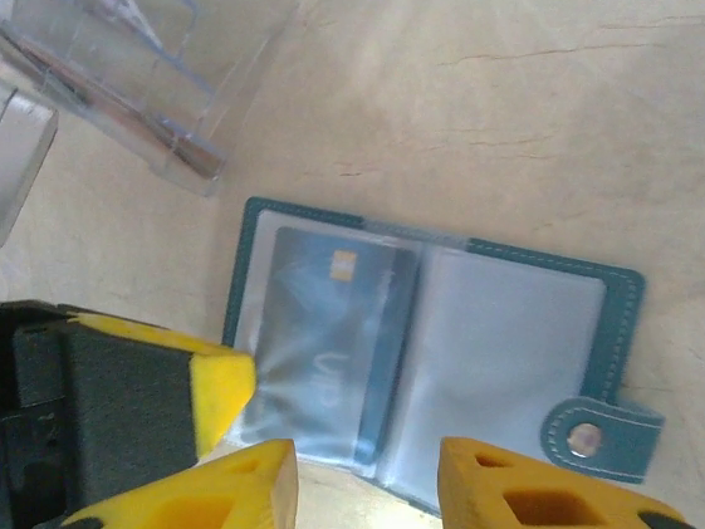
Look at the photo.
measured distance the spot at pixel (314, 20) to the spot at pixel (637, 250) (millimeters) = 158
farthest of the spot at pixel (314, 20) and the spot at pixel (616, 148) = spot at pixel (314, 20)
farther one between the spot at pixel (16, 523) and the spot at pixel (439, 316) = spot at pixel (439, 316)
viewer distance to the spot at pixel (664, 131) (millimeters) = 156
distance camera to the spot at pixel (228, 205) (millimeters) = 234
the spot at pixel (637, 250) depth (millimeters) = 158
